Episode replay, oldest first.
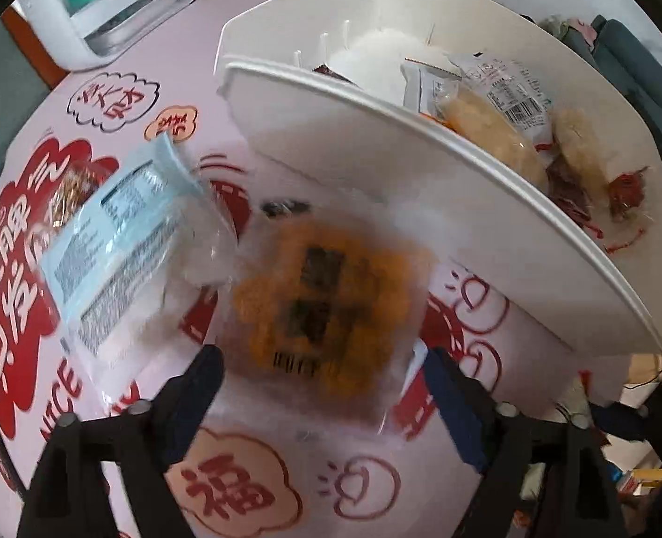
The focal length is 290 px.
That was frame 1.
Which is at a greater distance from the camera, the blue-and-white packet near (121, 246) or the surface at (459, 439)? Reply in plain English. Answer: Checking the blue-and-white packet near (121, 246) against the surface at (459, 439), the farther from the camera turns out to be the blue-and-white packet near (121, 246).
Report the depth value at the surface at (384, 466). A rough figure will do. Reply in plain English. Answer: The surface at (384, 466) appears at a camera distance of 13 cm.
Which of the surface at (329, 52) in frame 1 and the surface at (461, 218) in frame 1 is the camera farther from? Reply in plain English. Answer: Given the surface at (329, 52) in frame 1 and the surface at (461, 218) in frame 1, the farther one from the lens is the surface at (329, 52) in frame 1.
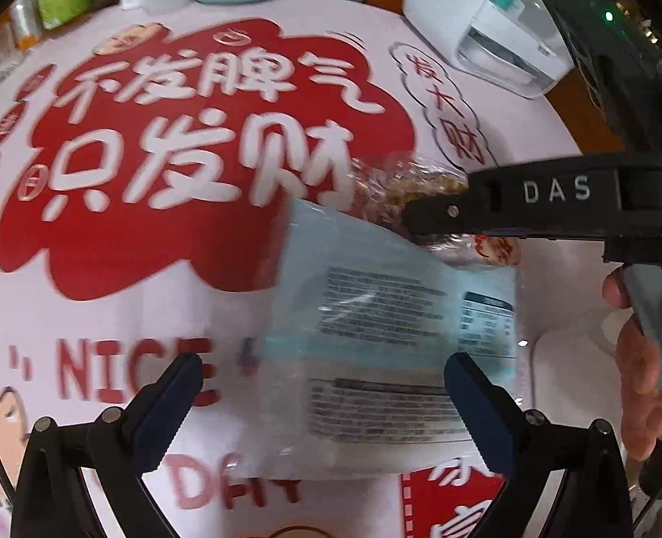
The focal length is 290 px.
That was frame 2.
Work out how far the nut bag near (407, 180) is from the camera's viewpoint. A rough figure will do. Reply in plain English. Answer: The nut bag near (407, 180) appears at a camera distance of 15 cm.
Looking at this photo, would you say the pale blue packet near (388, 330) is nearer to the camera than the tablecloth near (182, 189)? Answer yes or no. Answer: Yes
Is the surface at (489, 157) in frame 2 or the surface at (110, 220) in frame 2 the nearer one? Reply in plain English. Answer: The nearer to the camera, of the surface at (489, 157) in frame 2 and the surface at (110, 220) in frame 2, is the surface at (110, 220) in frame 2.
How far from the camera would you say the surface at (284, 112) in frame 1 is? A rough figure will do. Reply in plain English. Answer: Seen from the camera, the surface at (284, 112) in frame 1 lies at a depth of 12 cm.
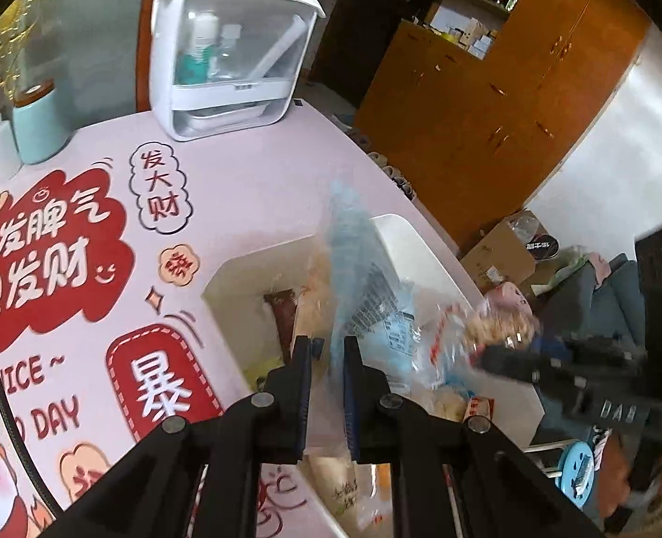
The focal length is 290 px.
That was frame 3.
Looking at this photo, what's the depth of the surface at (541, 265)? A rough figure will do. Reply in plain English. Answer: From the viewpoint of this photo, the surface at (541, 265) is 143 cm away.
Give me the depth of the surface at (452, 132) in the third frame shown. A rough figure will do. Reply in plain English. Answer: In camera coordinates, the surface at (452, 132) in the third frame shown has a depth of 153 cm.
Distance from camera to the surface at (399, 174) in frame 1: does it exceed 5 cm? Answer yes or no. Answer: Yes
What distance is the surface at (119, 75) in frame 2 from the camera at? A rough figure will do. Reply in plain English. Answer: The camera sees the surface at (119, 75) in frame 2 at a depth of 15 cm.
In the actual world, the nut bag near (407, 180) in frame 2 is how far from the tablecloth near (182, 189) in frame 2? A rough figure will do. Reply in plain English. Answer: The Euclidean distance from the nut bag near (407, 180) in frame 2 to the tablecloth near (182, 189) in frame 2 measures 12 cm.
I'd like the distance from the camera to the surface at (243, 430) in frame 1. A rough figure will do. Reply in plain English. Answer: The camera depth at the surface at (243, 430) in frame 1 is 13 cm.
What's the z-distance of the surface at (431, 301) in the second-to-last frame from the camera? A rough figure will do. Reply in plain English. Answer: Measured from the camera, the surface at (431, 301) in the second-to-last frame is 12 cm away.
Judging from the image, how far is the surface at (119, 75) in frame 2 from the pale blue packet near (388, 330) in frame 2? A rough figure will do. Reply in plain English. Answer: The 3D distance between the surface at (119, 75) in frame 2 and the pale blue packet near (388, 330) in frame 2 comes to 28 cm.
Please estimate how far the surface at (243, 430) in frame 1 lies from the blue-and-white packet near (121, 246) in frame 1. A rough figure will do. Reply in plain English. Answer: A string stretched from the surface at (243, 430) in frame 1 to the blue-and-white packet near (121, 246) in frame 1 would measure 12 cm.
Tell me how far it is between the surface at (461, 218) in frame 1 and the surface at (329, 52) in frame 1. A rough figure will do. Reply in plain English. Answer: distance from the surface at (461, 218) in frame 1 to the surface at (329, 52) in frame 1 is roughly 19 cm
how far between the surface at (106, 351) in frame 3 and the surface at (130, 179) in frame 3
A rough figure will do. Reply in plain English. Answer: From the surface at (106, 351) in frame 3 to the surface at (130, 179) in frame 3 it is 26 cm.
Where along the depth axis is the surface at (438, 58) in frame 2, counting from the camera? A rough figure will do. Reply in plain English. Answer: The z-distance from the camera to the surface at (438, 58) in frame 2 is 28 cm.
